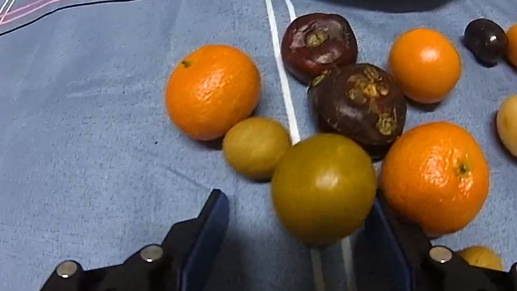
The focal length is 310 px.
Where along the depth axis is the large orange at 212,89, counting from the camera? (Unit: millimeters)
120 millimeters

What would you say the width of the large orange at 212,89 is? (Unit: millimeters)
43 millimeters

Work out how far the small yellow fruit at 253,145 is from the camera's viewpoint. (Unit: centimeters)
11.7 centimeters

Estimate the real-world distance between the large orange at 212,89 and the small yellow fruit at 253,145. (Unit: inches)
1.1 inches

